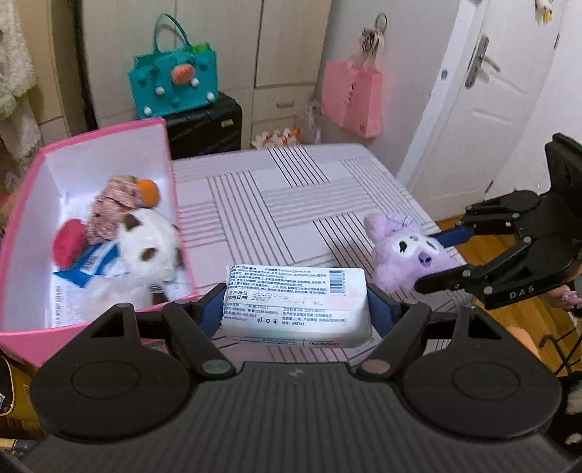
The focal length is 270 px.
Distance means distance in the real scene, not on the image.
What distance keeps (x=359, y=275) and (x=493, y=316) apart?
4.419 ft

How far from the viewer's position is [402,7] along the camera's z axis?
0.662 meters

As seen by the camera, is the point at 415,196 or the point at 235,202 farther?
the point at 415,196

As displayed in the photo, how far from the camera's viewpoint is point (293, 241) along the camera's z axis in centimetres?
35.2

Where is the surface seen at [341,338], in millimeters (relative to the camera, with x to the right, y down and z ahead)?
(23, 55, 121)

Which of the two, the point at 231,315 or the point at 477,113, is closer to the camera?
the point at 231,315

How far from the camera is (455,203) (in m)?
1.331

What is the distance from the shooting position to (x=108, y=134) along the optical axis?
293 millimetres

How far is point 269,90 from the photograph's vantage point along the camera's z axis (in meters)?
1.131

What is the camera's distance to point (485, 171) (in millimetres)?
1208

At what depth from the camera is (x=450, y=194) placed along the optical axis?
122.9 centimetres

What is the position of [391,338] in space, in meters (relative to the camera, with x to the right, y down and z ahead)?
(0.030, 0.034, 0.073)

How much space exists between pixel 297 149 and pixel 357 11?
2.831 ft

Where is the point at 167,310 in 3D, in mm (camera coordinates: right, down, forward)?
(-47, 32, 90)

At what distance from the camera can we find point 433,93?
2.349 feet

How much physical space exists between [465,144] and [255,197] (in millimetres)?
1034

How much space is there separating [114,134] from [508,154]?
1.759m

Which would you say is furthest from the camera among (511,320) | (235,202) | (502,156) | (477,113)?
(502,156)

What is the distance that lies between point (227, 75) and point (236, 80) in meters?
0.050

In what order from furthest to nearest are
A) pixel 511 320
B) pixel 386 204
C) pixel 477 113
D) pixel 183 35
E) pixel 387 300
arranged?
pixel 511 320 > pixel 477 113 > pixel 183 35 > pixel 386 204 > pixel 387 300

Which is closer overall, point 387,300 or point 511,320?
point 387,300

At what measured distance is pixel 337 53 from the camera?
1043 millimetres

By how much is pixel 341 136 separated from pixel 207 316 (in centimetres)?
116.7
